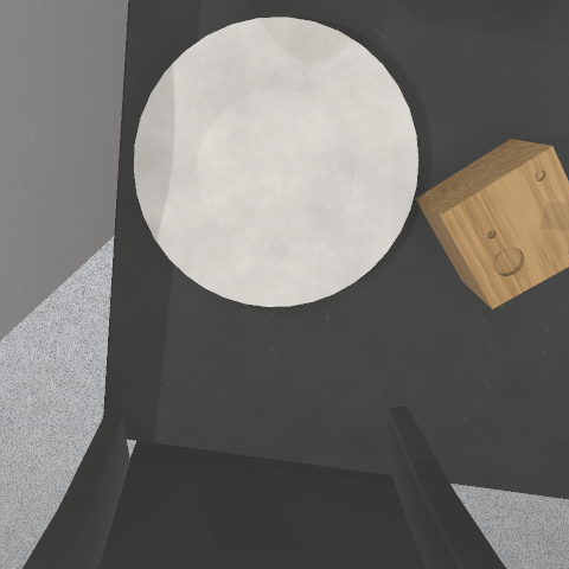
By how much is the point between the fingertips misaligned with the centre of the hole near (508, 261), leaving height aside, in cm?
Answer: 19 cm.
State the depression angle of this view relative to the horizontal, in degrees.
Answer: 69°.
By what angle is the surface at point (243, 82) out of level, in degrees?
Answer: 19°.
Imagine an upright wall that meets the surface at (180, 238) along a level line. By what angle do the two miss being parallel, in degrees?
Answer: 75°.
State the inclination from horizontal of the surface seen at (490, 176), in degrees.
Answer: 89°.
